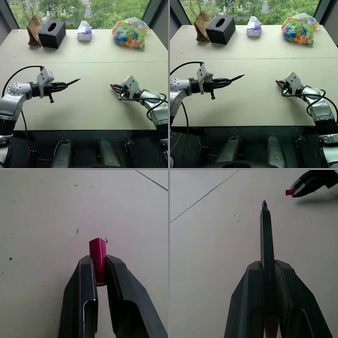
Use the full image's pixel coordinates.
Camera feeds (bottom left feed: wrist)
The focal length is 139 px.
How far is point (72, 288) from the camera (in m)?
0.066
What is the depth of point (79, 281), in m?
0.067
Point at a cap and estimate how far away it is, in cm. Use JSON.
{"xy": [98, 256], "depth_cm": 9.2}
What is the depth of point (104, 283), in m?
0.088
